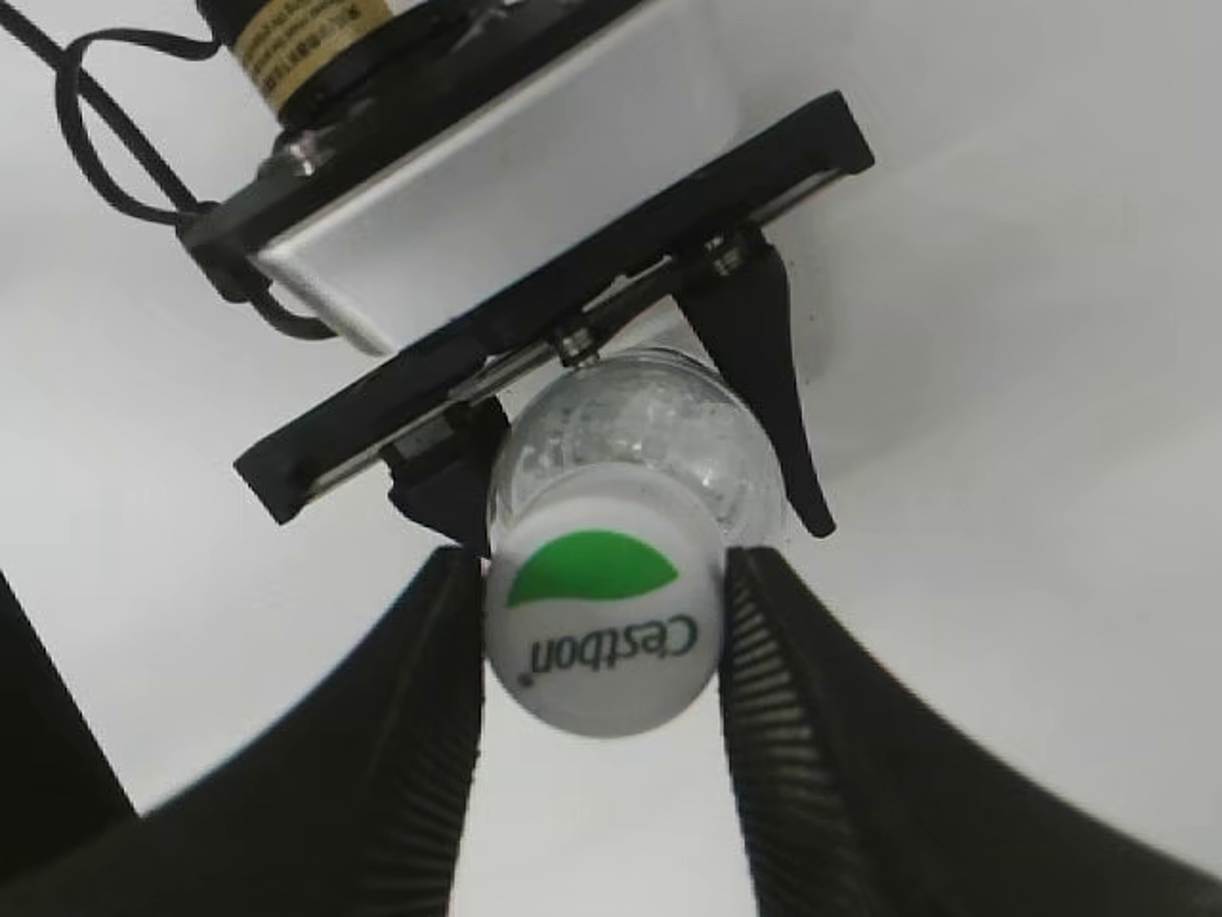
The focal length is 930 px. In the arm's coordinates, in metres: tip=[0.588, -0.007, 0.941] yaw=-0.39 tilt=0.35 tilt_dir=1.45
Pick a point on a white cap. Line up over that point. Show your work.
White cap: at (600, 627)
Spot straight below the gripper: (606, 620)
Gap right in the image ≈ 0.000 m
Gap up in the image ≈ 0.003 m
Image right, in the arm's axes = (cos(yaw), sin(yaw)) = (cos(-0.39), sin(-0.39)) = (0.925, -0.380)
Image up, in the arm's axes = (-sin(yaw), cos(yaw)) = (0.380, 0.925)
Move = gap right × image right + gap up × image up = 0.000 × (0.925, -0.380) + 0.003 × (0.380, 0.925) = (0.001, 0.003) m
Target = tip + move = (0.588, -0.007) + (0.001, 0.003) = (0.589, -0.004) m
Length of the move = √(0.001² + 0.003²) = 0.003 m
Lined up to begin with (within 0.02 m)? 0.003 < 0.02, so yes
